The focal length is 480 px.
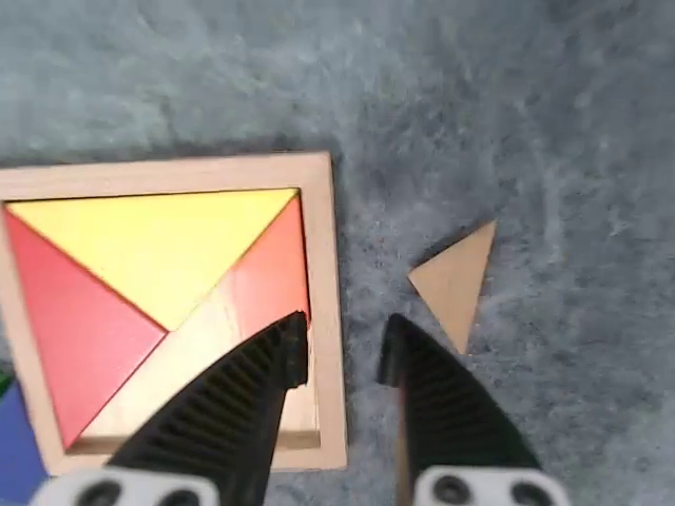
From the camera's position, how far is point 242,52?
159 millimetres

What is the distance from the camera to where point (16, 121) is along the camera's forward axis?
0.551ft

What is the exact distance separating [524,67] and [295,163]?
81 millimetres

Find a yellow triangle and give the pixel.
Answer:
[159, 237]

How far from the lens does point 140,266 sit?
17.4cm

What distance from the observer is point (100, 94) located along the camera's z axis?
164mm

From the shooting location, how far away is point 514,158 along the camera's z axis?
0.543ft

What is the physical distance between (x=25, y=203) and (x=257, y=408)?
0.124 meters

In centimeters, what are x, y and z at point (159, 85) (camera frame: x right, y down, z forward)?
(-5.8, -5.5, 16.3)

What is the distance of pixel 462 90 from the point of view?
0.524 feet

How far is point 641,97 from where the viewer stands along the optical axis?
0.519ft

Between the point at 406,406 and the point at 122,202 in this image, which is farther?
the point at 122,202

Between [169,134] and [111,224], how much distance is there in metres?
0.038

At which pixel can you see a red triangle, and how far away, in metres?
(75, 322), 0.182 metres

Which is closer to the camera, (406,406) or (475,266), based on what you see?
(406,406)

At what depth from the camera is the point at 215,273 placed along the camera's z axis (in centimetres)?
17.3

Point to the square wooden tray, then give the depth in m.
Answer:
(330, 264), 0.171 m

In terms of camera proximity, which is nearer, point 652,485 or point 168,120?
point 168,120

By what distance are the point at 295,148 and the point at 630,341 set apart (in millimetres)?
147

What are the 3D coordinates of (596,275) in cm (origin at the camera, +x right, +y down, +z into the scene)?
(9.7, 1.0, 17.7)

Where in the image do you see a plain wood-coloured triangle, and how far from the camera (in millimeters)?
(457,284), 168 millimeters
